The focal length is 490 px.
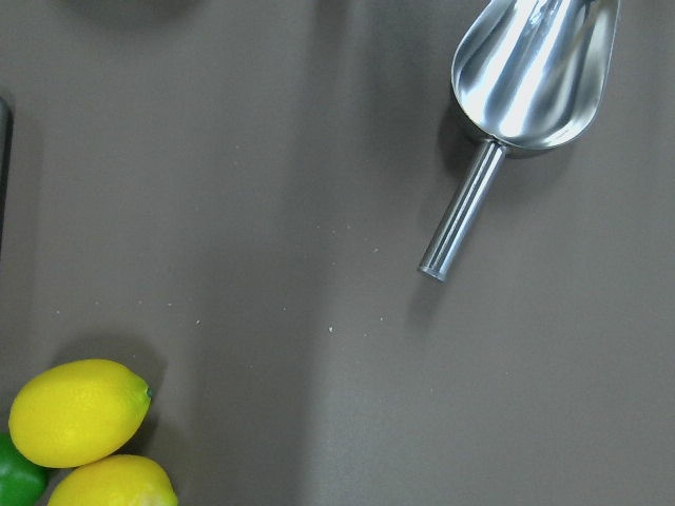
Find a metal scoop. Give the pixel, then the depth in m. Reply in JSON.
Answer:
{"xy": [534, 73], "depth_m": 0.330}

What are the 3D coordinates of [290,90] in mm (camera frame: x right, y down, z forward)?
(-35, -119, 358)

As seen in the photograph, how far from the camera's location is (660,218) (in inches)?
13.43

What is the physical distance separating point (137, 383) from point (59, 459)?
6.2cm

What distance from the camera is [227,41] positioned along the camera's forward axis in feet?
1.188

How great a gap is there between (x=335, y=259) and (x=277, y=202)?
0.060 metres

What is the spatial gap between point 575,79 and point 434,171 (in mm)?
110

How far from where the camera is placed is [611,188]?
1.127 ft

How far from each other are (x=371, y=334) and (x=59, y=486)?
9.05 inches

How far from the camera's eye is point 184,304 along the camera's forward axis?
35.9cm

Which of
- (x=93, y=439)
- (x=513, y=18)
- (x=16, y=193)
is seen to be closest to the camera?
(x=93, y=439)

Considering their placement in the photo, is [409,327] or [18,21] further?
[18,21]

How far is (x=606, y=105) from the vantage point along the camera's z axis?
345 mm

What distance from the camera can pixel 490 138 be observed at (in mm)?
304

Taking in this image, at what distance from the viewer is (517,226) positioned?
34.7cm

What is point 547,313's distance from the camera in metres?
0.344

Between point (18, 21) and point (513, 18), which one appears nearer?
point (513, 18)

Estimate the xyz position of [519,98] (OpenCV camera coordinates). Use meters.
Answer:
(0.121, -0.103, 0.327)
